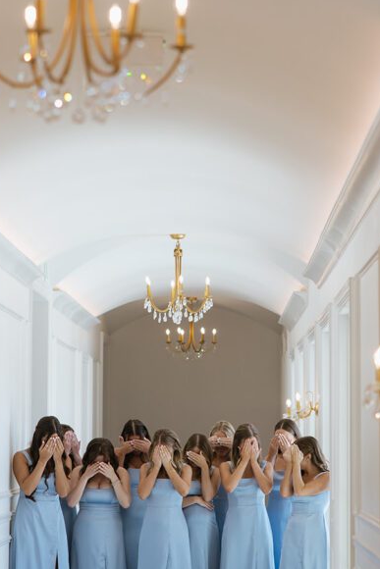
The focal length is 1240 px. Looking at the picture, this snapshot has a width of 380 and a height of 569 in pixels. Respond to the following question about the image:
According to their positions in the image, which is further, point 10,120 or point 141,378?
point 141,378

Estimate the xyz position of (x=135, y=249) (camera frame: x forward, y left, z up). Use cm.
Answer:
(1298, 56, 36)

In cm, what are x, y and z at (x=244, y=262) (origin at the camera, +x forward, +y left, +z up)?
(1345, -59, 24)

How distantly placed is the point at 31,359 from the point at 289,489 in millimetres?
2820

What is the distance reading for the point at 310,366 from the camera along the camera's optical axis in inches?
462

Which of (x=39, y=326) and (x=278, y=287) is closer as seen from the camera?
(x=39, y=326)

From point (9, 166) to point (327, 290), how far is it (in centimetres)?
298

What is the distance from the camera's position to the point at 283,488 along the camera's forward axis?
942 cm

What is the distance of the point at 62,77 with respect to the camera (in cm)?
313

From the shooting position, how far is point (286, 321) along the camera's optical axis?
15382 mm

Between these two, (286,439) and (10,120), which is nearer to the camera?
(10,120)

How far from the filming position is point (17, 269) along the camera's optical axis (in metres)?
9.65

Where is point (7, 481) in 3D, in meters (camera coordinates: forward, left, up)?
(9.39, 1.39, -1.50)

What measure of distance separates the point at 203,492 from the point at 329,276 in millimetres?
2179

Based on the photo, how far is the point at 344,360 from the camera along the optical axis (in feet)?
27.4

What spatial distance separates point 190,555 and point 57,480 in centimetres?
131

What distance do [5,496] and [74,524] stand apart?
98 centimetres

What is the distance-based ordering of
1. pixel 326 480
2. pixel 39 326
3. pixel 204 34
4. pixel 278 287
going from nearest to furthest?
pixel 204 34, pixel 326 480, pixel 39 326, pixel 278 287

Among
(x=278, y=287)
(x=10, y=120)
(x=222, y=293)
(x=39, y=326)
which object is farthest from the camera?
(x=222, y=293)

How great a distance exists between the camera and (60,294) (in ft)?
39.5

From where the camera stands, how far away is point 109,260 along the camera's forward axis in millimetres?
13127

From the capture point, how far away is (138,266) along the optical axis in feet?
47.1

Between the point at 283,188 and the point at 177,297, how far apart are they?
4.19m
